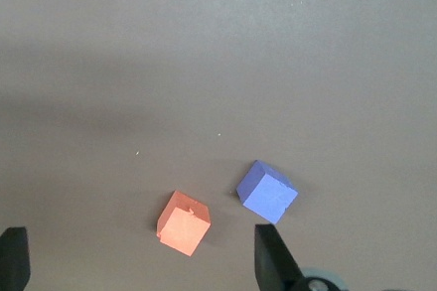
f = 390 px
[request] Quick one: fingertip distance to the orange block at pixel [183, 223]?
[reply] 0.423 meters
